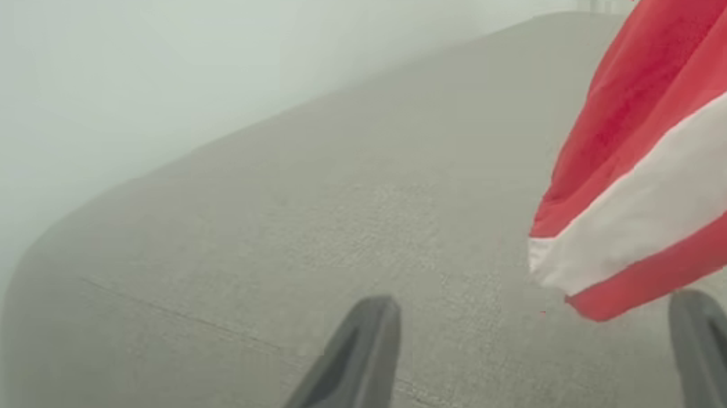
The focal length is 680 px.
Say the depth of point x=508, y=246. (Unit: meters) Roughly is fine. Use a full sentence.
The scene depth at point x=508, y=246 is 0.42 meters.
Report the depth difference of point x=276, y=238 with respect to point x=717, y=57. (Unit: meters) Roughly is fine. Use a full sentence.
Point x=276, y=238 is more remote from the camera than point x=717, y=57 by 0.28 meters.
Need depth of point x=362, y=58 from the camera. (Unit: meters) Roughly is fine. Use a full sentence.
Point x=362, y=58 lies at roughly 1.03 meters from the camera.
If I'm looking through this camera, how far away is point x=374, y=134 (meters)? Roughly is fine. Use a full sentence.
The scene depth at point x=374, y=134 is 0.59 meters.
